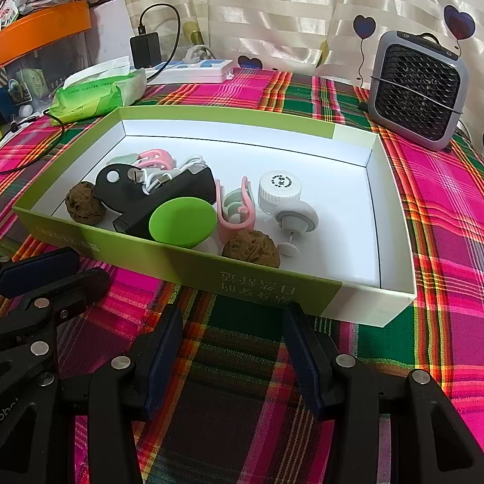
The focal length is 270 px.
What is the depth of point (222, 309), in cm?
13.1
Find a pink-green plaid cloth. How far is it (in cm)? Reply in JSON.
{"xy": [232, 442], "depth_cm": 9.0}
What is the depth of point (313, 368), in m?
0.07
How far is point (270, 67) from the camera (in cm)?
41.2
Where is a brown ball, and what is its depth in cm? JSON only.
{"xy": [254, 246], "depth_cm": 12.5}
